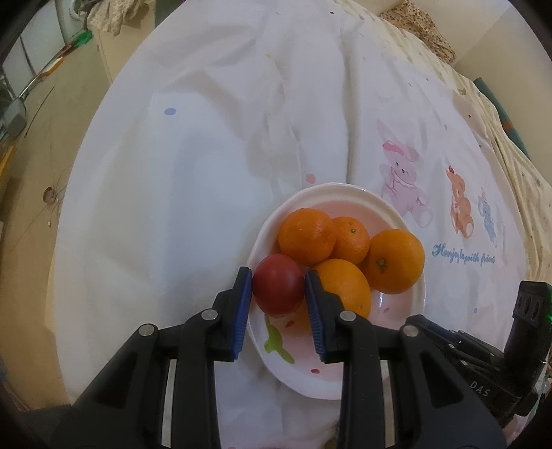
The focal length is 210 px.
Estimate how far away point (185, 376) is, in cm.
4.7
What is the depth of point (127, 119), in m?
0.139
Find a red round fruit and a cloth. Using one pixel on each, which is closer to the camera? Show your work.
Red round fruit: at (278, 288), depth ≈ 12.1 cm
Cloth: at (193, 180), depth ≈ 15.1 cm
Comparison: 12.1 < 15.1
Answer: red round fruit
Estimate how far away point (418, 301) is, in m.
0.187
